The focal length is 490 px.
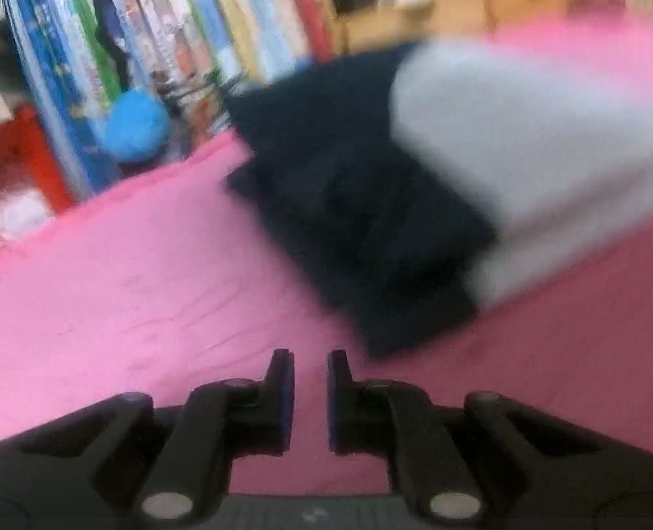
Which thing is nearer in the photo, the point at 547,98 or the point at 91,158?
the point at 547,98

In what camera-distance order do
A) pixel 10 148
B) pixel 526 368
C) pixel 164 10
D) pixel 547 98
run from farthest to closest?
1. pixel 164 10
2. pixel 10 148
3. pixel 547 98
4. pixel 526 368

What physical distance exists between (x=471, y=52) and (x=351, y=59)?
9.8cm

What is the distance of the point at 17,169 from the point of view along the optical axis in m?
0.44

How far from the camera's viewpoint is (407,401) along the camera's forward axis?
0.10 metres

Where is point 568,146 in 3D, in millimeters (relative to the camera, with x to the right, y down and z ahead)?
(124, -59, 224)

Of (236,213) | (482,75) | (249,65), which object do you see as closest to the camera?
(482,75)

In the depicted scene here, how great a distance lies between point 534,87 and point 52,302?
38.0cm

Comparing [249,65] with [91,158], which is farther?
[249,65]

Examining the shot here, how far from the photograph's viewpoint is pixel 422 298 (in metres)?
0.20

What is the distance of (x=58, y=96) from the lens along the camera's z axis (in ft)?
1.48

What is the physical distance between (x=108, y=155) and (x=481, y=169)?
422 millimetres

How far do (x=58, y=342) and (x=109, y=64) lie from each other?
1.096 feet

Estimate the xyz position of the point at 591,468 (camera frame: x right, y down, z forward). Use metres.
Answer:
(0.041, 0.032, 0.063)

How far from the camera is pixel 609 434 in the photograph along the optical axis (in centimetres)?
14.5

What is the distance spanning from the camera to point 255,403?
0.326 ft

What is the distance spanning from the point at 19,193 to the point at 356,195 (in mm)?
422

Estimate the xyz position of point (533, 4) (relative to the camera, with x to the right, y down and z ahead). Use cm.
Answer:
(32.5, -40.0, 63.5)

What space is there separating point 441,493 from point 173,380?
0.20 m

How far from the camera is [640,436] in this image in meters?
0.14

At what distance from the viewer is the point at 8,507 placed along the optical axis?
51 millimetres

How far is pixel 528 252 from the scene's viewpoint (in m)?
0.20

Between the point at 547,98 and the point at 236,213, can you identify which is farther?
the point at 236,213
